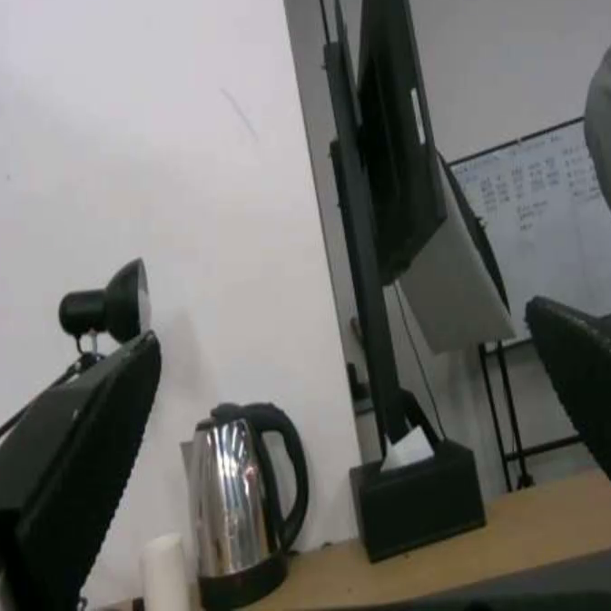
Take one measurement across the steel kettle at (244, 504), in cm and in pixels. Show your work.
True span ≈ 19.7 cm
Endpoints: (191, 508), (308, 501)
Span in pixels = √((308 - 191)² + (508 - 501)²) = 117 px
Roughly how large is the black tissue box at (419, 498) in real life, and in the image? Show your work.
True span ≈ 20.5 cm
Endpoints: (357, 517), (477, 481)
Span in pixels = √((477 - 357)² + (517 - 481)²) = 125 px
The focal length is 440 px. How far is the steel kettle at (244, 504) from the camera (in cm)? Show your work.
Depth = focal length × true span / span in pixels = 440 × 19.7 / 117 = 74.1 cm
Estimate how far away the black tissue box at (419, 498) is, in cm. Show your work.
Depth = focal length × true span / span in pixels = 440 × 20.5 / 125 = 72.2 cm
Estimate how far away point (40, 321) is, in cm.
88.8
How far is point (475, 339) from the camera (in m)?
1.94
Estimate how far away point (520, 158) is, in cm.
267.5
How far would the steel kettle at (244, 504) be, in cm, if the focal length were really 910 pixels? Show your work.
Depth = focal length × true span / span in pixels = 910 × 19.7 / 117 = 153.2 cm
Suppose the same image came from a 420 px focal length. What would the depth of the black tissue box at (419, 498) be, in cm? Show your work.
Depth = focal length × true span / span in pixels = 420 × 20.5 / 125 = 68.9 cm
